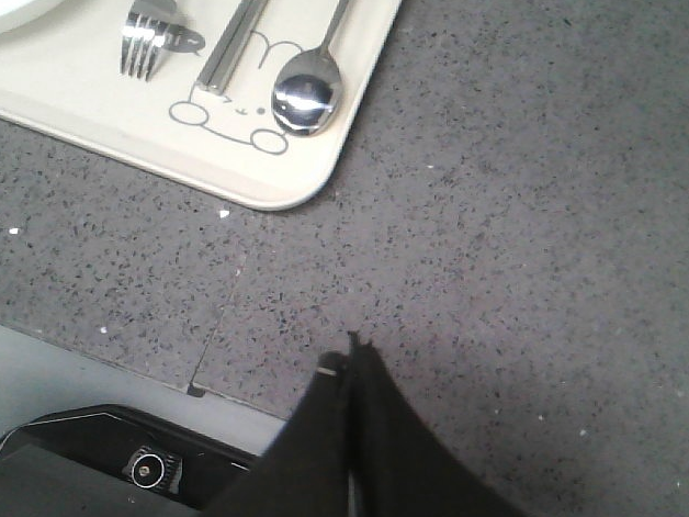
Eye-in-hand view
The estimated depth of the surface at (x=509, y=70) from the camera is 0.32 m.
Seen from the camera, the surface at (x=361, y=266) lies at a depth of 0.28 m.
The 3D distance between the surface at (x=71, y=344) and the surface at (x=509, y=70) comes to 0.28 m.
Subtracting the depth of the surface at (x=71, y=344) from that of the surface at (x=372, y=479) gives -0.18 m.
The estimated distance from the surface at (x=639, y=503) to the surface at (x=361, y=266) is 0.17 m.
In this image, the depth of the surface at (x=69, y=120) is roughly 0.29 m.
